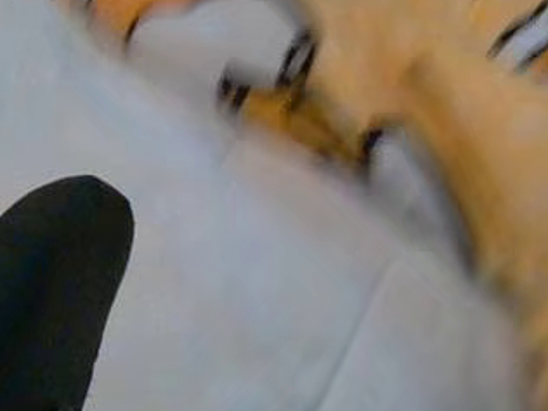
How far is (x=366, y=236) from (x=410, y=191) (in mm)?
36

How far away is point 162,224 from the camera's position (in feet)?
1.070

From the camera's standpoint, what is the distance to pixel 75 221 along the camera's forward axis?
0.089 metres

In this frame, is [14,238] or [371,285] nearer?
[14,238]

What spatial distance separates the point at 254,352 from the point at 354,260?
0.195ft

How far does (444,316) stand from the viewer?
0.303 m

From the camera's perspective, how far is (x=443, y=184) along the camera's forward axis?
280 millimetres

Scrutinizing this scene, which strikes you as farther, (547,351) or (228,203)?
(228,203)

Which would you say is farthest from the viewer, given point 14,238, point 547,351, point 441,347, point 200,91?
point 200,91

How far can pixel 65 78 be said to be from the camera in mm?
393

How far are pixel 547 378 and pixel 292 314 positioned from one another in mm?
104

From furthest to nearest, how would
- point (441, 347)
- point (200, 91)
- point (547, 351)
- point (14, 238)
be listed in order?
point (200, 91) > point (441, 347) > point (547, 351) > point (14, 238)

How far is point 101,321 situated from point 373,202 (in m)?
0.241

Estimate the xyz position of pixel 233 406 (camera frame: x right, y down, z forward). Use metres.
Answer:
(-0.016, 0.080, 0.288)

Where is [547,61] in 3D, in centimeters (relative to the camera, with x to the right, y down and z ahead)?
(13.9, -7.3, 35.1)

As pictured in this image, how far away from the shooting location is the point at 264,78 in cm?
32.9

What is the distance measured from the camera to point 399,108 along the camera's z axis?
28.6cm

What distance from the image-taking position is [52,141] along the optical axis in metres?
0.363

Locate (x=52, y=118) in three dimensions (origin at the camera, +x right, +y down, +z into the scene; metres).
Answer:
(-0.116, -0.046, 0.374)

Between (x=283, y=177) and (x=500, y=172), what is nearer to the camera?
(x=500, y=172)

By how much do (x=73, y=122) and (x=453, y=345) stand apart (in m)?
0.219

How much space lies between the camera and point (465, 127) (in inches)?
10.65

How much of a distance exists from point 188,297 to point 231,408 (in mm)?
50
